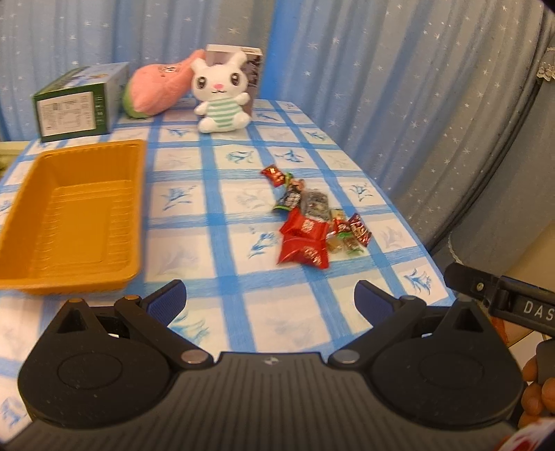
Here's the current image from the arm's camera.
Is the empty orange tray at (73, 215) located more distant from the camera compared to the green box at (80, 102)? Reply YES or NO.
NO
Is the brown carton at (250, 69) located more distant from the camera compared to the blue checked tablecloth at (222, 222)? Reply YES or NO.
YES
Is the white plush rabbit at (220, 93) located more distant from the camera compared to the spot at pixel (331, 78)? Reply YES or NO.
NO
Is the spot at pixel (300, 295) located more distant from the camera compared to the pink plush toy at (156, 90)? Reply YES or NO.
NO
